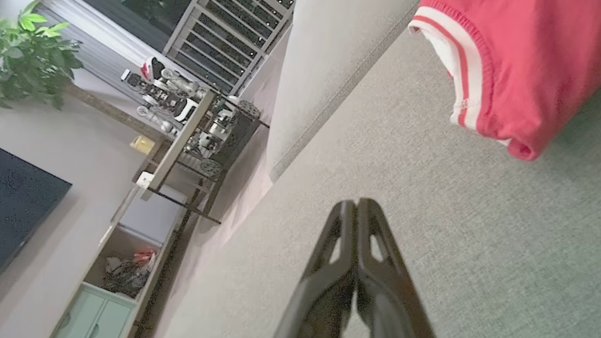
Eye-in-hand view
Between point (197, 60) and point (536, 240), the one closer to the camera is point (536, 240).
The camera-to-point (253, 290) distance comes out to 15.7 inches.
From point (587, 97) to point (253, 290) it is 13.0 inches.
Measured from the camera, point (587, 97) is 6.1 inches away.
